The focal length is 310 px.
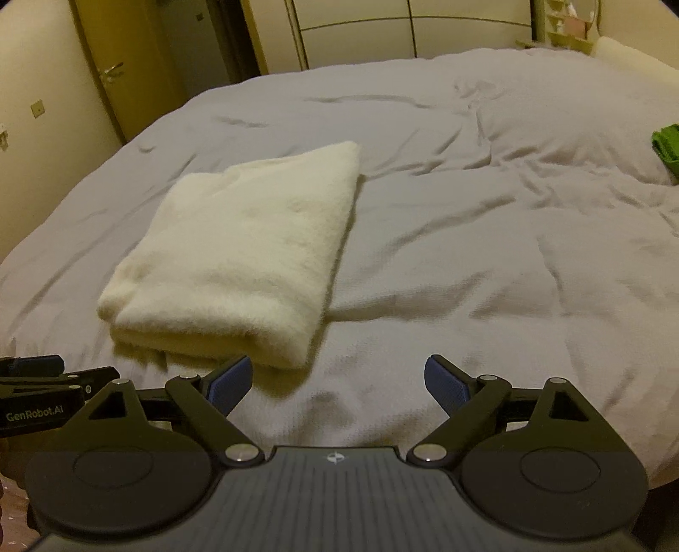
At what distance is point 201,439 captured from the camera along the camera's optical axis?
2.40 inches

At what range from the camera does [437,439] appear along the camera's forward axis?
6.2 cm

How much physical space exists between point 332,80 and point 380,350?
94.6 cm

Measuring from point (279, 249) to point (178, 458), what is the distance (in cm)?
19.1

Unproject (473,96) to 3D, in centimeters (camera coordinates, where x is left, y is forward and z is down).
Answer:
(-31.9, 56.7, -44.3)

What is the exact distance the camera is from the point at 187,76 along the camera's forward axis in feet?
5.662

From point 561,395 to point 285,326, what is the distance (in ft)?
0.534

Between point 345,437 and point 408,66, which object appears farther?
point 408,66

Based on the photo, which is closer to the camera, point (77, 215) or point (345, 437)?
point (345, 437)

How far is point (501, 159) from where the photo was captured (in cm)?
39.8

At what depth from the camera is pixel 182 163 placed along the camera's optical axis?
1.920ft

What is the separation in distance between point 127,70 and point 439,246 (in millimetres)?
2109

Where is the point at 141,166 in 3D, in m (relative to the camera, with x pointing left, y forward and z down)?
(0.492, 0.641, -0.314)

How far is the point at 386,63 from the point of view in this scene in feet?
3.101

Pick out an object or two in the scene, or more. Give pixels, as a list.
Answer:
- pillow (632, 59)

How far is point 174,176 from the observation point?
1.813ft

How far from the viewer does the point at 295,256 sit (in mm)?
229

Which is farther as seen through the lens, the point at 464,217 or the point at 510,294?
the point at 464,217
